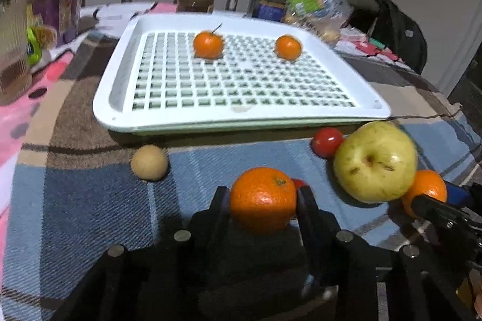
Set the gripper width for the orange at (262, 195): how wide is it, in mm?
34 mm.
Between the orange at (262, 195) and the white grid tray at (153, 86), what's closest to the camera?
The orange.
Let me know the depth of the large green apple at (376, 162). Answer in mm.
152 mm.
